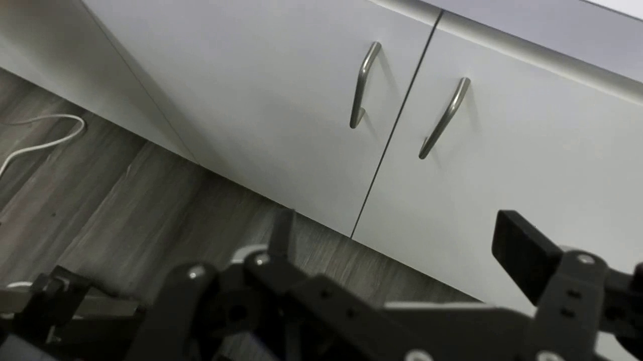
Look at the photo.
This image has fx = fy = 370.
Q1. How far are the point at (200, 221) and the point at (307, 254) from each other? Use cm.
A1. 33.1cm

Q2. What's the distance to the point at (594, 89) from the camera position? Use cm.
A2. Around 28.1cm.

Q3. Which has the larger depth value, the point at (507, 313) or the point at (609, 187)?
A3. Looks like the point at (609, 187).

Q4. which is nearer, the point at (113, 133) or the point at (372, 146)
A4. It looks like the point at (372, 146) is nearer.

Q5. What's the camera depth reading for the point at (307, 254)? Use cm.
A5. Close to 109.4cm.

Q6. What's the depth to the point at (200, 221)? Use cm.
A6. Close to 108.6cm.

